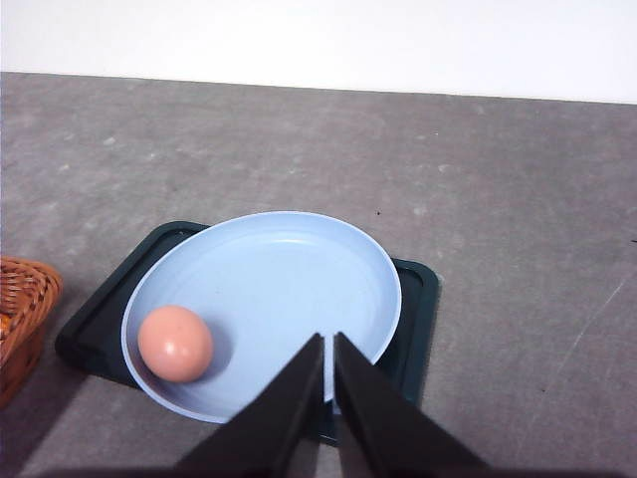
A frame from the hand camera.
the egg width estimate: 1.9 inches.
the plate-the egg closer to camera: The egg.
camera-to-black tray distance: 13.9 inches.
